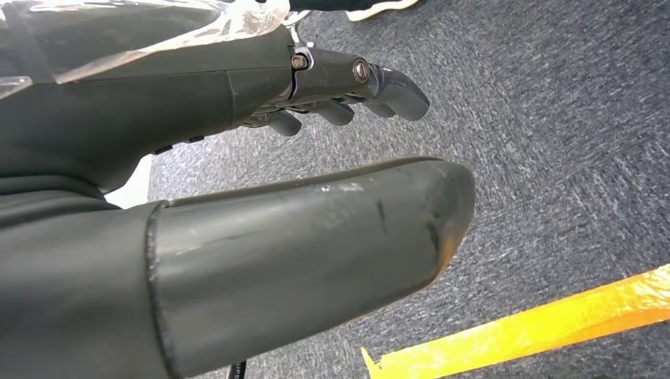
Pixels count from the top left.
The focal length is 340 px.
distance from the point at <500, 68> to the point at <494, 167> in cm?
Measured in 3D, the distance from the point at <500, 68> to the point at <494, 167> is 20.8 cm.
distance from the point at <323, 137> to the point at <148, 170> in cm?
Measured in 3D, the distance from the point at <323, 137> to the point at <148, 170> is 108.1 cm.
distance from the point at <565, 69> to the point at <649, 257> in cm?
Measured in 3D, the distance from the point at <565, 69> to the point at <649, 257> is 33.3 cm.
